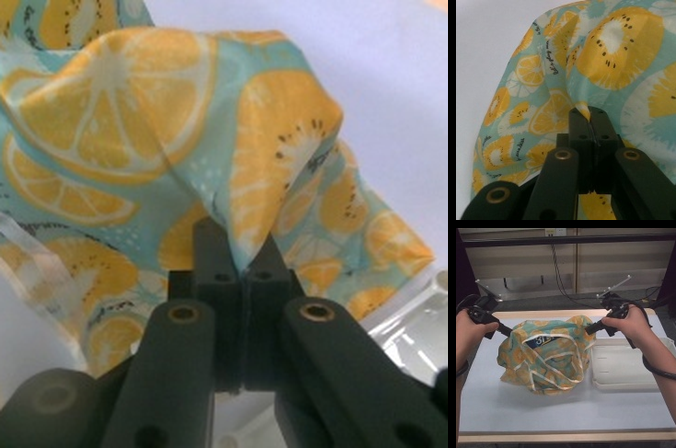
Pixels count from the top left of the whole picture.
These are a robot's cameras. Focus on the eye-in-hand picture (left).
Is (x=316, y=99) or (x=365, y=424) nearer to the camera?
(x=365, y=424)

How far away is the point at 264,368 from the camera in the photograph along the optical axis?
0.084 m

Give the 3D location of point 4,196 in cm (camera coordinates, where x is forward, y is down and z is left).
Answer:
(12.2, -0.8, 6.9)

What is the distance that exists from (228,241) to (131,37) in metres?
0.053

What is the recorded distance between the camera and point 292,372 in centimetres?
7.3

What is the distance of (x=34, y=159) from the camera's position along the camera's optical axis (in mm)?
111

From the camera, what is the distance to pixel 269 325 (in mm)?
83

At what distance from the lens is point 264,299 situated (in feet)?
0.268

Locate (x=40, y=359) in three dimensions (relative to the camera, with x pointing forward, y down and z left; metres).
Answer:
(0.329, 0.114, 0.155)

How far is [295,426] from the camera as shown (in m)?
0.069

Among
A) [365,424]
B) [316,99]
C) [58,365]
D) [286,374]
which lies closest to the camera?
[365,424]

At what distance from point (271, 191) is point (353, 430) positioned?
0.054 m

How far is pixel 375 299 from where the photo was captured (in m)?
0.269

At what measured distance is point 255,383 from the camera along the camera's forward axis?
8.6 cm

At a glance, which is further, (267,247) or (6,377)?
(6,377)

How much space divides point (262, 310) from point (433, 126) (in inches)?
11.95
